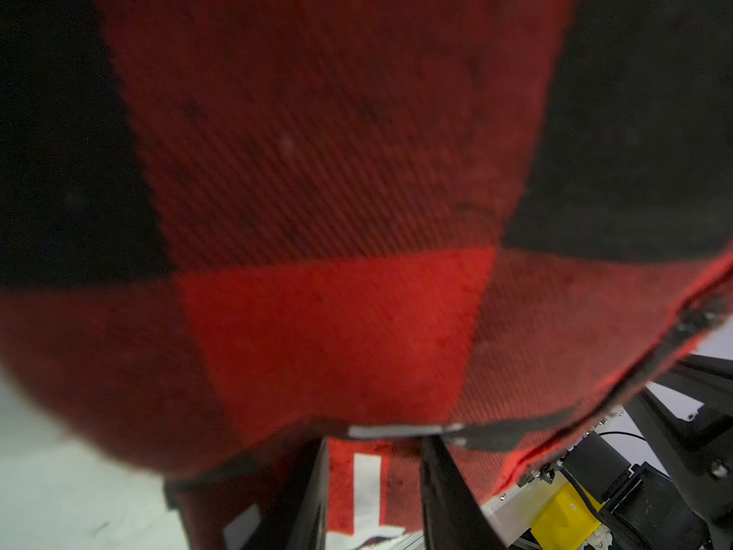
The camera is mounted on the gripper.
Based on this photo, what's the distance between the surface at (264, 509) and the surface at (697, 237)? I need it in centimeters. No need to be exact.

Approx. 12 cm.

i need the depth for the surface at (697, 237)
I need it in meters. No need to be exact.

Approx. 0.05 m.

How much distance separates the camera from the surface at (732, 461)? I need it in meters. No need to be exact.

Approx. 0.14 m.

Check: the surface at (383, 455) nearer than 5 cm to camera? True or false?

False.

